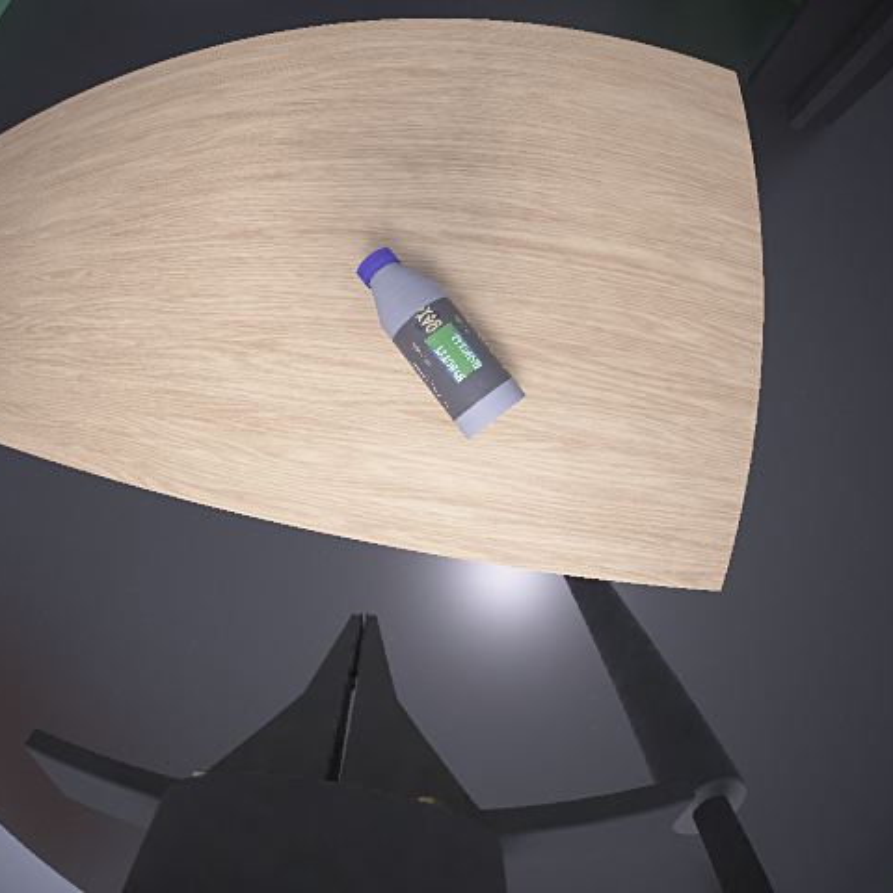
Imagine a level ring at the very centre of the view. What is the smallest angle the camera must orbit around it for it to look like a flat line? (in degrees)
84°
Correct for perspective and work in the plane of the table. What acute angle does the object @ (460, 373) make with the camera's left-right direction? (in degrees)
53°
